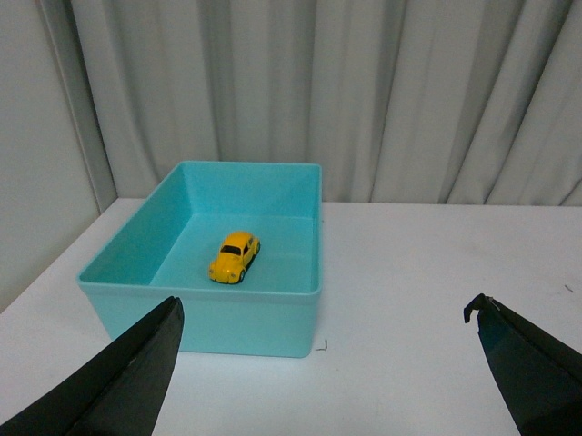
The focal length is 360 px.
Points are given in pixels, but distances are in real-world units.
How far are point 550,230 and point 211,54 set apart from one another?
0.649 meters

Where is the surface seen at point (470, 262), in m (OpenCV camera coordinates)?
(0.274, 0.061, 0.550)

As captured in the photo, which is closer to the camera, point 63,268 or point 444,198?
point 63,268

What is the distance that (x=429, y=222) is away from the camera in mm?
661

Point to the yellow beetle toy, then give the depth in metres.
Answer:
(235,257), 0.477 metres

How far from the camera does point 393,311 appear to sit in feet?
1.492

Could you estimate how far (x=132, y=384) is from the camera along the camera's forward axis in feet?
0.243

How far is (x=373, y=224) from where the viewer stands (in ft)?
2.134

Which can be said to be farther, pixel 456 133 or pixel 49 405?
pixel 456 133

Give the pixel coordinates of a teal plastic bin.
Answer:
(274,318)

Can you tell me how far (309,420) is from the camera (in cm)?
33.4

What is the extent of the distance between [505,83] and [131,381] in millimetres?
643

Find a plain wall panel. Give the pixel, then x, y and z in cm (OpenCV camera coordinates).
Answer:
(36, 154), at (-35.6, -9.6, 50.4)

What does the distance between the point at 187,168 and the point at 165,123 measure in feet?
0.297

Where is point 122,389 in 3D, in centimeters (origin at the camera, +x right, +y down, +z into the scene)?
(-3.3, 3.3, 7.1)

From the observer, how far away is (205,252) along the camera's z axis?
1.819 feet

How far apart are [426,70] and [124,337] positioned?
1.913 feet

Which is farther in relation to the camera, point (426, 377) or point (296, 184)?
point (296, 184)

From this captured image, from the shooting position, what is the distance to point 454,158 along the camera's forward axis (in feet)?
2.073

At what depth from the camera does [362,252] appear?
57.4 centimetres
